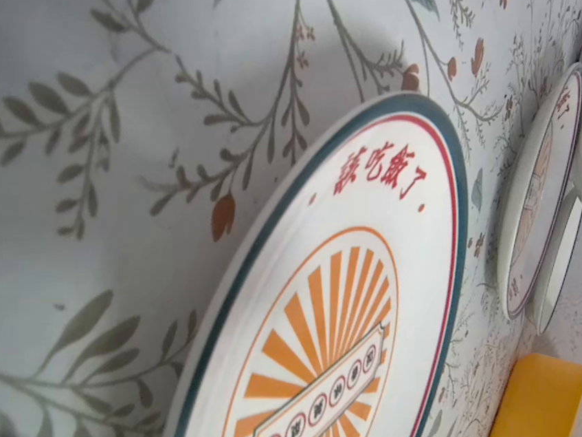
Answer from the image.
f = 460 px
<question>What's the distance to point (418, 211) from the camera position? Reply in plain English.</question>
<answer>Point (418, 211) appears at a camera distance of 0.188 m.</answer>
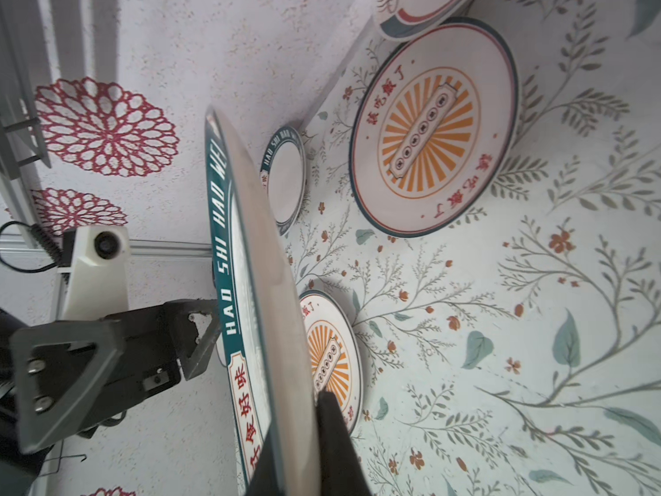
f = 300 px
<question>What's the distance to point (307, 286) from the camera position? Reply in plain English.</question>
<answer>Point (307, 286) appears at a camera distance of 0.458 m.</answer>
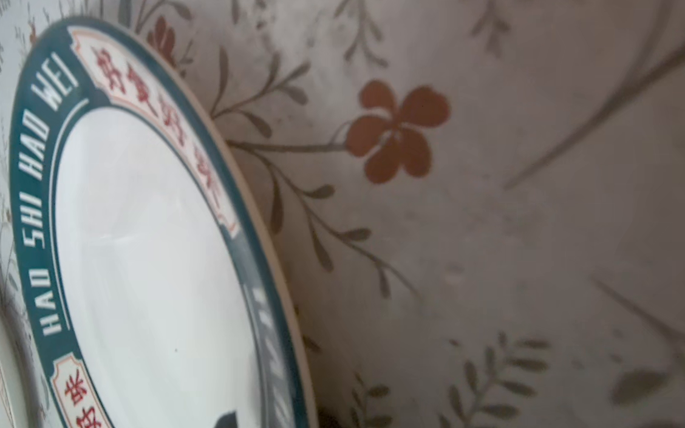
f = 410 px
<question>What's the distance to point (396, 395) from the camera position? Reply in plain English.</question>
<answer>Point (396, 395) appears at a camera distance of 0.084 m.</answer>
